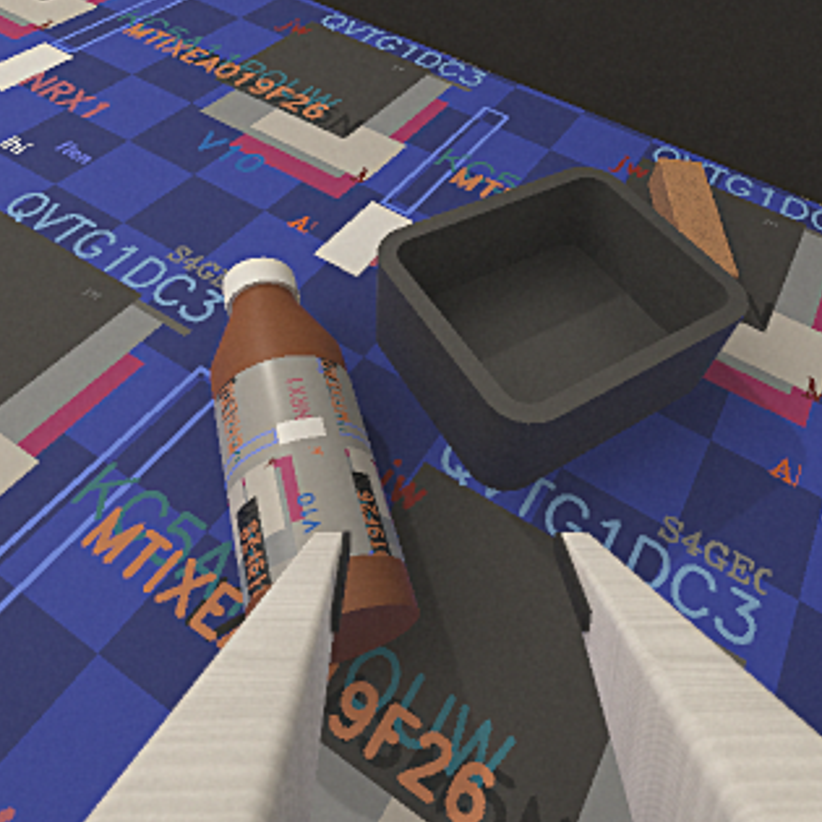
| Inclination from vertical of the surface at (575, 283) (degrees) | 90 |
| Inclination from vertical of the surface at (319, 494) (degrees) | 83 |
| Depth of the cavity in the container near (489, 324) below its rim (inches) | 1.7 |
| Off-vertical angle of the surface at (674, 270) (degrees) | 0 |
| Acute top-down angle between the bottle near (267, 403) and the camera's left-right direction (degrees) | 73 |
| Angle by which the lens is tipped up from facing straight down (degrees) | 33 |
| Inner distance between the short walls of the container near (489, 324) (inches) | 4.4 |
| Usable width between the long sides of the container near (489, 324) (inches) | 3.6 |
